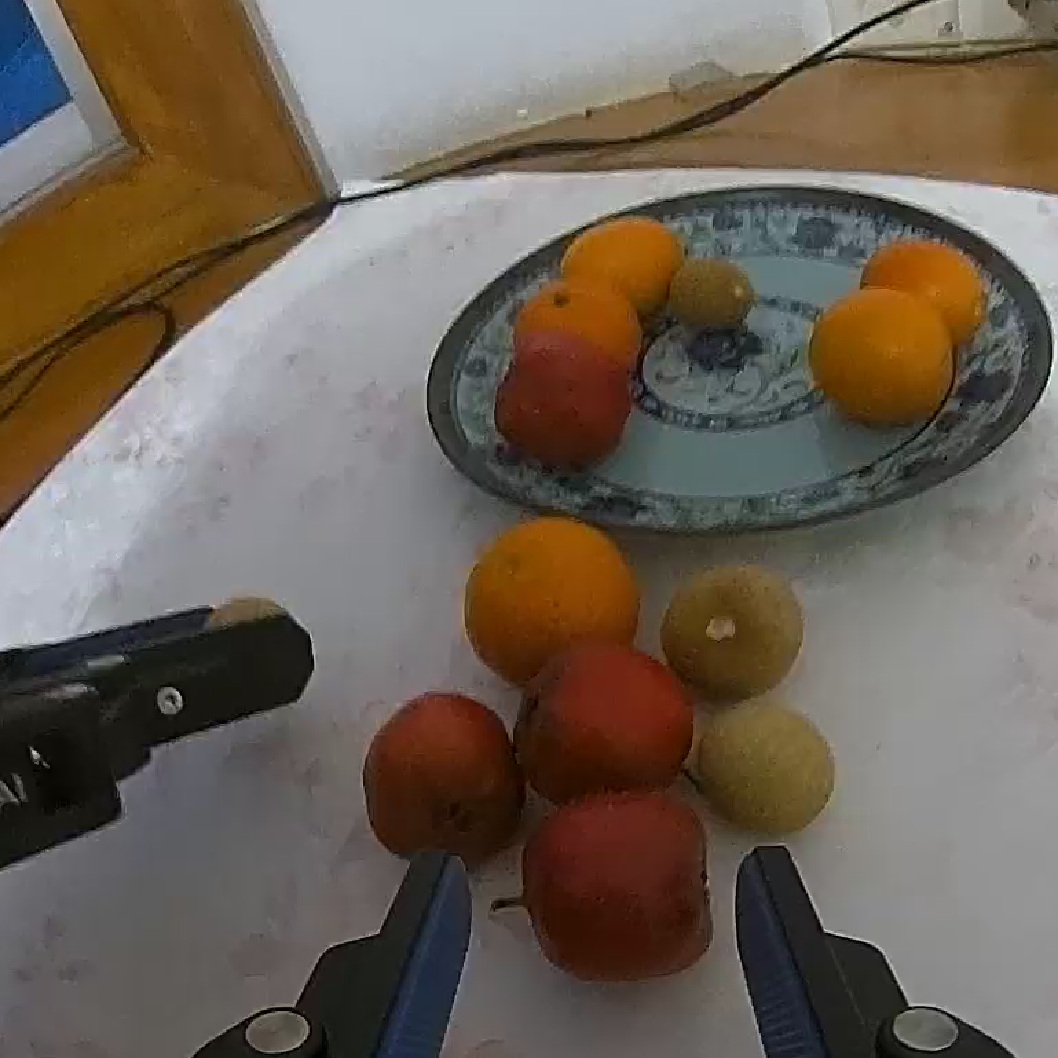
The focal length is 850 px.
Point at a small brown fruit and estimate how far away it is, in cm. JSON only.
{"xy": [731, 632], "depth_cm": 15.4}
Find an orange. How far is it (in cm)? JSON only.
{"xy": [555, 582], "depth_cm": 16.1}
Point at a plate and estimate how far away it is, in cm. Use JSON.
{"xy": [731, 439], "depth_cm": 21.1}
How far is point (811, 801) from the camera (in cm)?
14.0
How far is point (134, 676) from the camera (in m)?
0.124
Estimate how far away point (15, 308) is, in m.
0.431
